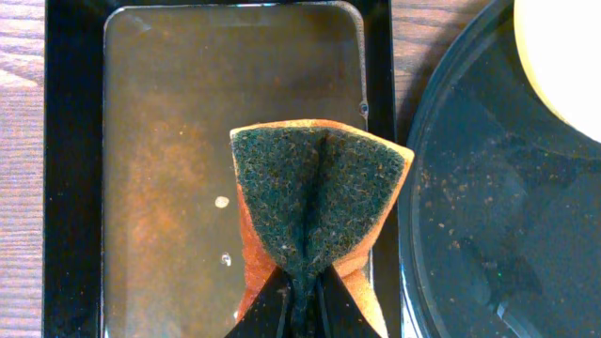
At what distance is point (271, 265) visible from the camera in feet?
0.277

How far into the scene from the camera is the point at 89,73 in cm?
19.2

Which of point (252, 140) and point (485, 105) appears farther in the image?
point (485, 105)

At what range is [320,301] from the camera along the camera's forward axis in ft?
0.232

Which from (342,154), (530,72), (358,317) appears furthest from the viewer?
(530,72)

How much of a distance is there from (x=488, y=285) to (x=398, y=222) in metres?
0.083

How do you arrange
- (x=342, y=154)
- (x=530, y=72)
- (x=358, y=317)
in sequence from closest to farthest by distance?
(x=358, y=317)
(x=342, y=154)
(x=530, y=72)

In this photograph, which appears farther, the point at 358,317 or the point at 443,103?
the point at 443,103

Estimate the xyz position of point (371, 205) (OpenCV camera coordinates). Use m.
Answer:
(0.019, 0.010, 0.081)

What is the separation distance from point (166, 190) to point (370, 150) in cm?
16.0

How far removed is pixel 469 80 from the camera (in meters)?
0.204

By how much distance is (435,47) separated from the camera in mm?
208

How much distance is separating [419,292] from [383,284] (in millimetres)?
25

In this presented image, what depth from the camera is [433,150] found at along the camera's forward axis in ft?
0.660

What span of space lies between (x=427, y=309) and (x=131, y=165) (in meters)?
0.215

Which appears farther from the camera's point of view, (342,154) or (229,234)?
(229,234)

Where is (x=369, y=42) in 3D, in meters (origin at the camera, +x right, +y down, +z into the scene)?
(0.046, -0.085, 0.203)

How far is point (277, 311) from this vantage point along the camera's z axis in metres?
0.064

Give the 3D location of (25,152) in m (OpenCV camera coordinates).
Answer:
(-0.182, -0.011, 0.202)

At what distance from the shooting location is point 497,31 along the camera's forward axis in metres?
0.201

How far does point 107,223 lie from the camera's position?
0.651ft

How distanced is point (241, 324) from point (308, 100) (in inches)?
6.49

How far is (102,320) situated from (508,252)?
0.878ft
